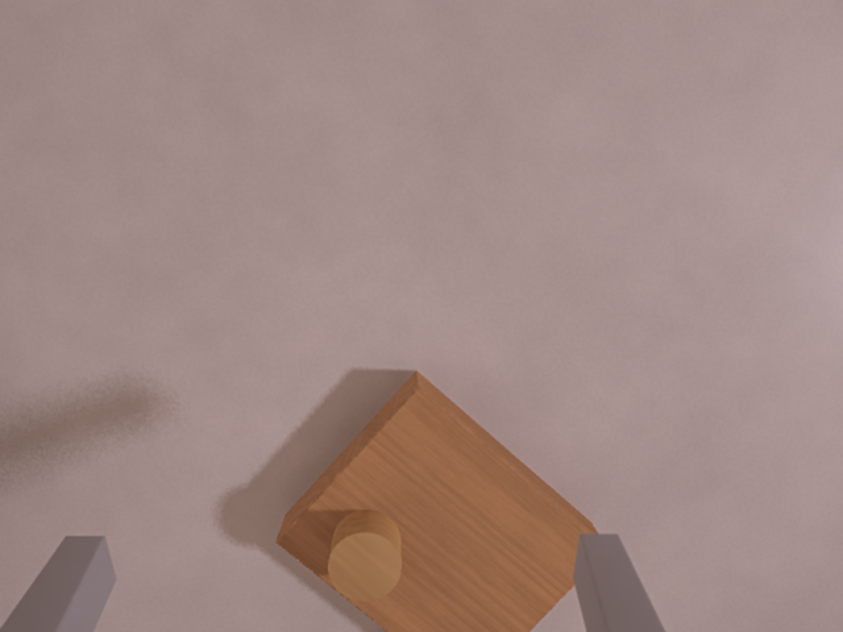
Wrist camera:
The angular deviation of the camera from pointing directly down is 9°.
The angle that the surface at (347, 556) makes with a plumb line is 90°.
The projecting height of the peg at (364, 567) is 0.014 metres.
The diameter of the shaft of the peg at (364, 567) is 0.018 metres.
